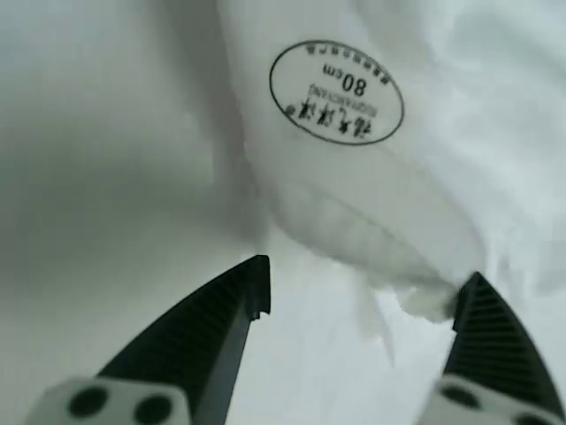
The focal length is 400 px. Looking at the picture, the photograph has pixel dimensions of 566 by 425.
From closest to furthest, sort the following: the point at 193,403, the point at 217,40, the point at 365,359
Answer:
1. the point at 193,403
2. the point at 217,40
3. the point at 365,359

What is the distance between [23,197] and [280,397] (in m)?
0.12

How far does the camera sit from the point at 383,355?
15.8 centimetres

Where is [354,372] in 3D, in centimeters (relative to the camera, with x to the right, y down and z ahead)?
(3.0, 6.5, 15.7)

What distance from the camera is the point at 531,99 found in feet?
0.50

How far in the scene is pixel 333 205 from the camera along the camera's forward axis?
149 millimetres

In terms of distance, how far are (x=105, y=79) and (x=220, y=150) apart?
0.137ft

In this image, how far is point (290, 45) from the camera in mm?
134

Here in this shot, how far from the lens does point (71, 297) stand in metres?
0.14

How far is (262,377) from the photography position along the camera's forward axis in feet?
0.50

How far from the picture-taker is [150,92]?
0.426 ft

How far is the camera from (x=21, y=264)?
13.8 centimetres

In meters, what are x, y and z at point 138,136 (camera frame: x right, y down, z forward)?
(-0.046, -0.023, 0.132)

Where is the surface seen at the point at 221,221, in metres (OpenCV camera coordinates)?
(-0.020, 0.005, 0.142)

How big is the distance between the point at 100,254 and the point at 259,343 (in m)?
0.07

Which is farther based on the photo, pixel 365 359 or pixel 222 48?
pixel 365 359

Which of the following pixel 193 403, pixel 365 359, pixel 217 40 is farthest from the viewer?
pixel 365 359

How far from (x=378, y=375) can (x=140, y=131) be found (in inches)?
5.01

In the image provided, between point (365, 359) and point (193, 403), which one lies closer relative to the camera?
point (193, 403)

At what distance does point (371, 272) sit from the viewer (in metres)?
0.15

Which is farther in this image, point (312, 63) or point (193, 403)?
point (312, 63)

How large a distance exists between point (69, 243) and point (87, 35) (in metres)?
0.07

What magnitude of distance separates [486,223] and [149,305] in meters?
0.13
